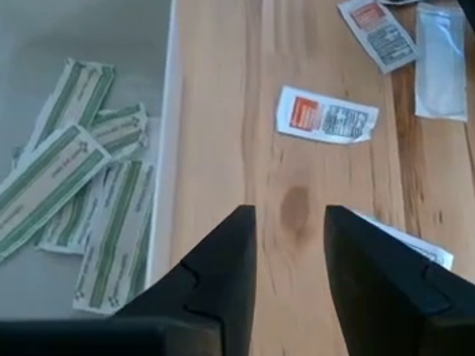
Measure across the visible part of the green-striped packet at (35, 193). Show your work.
Physical span ≈ 3.6 cm
Edge pixels: (13, 170), (54, 214)
Span in the image = √((54 − 13)² + (214 − 170)²) = 60 px
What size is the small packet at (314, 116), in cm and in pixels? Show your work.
Physical span ≈ 6.2 cm
Edge pixels: (277, 108), (371, 130)
Span in the image = √((371 − 277)² + (130 − 108)²) = 97 px
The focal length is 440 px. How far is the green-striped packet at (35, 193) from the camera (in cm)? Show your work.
Distance from the camera = focal length × physical span / span in the image = 440 × 3.6 / 60 = 26.4 cm
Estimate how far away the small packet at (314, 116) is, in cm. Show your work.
Distance from the camera = focal length × physical span / span in the image = 440 × 6.2 / 97 = 28.1 cm
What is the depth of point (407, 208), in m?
0.27
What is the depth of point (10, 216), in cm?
25.2
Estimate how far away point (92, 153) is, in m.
0.26
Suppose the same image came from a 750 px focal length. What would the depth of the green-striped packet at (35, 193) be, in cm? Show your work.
Distance from the camera = focal length × physical span / span in the image = 750 × 3.6 / 60 = 45.0 cm
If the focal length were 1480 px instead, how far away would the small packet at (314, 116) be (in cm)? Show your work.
Distance from the camera = focal length × physical span / span in the image = 1480 × 6.2 / 97 = 94.6 cm
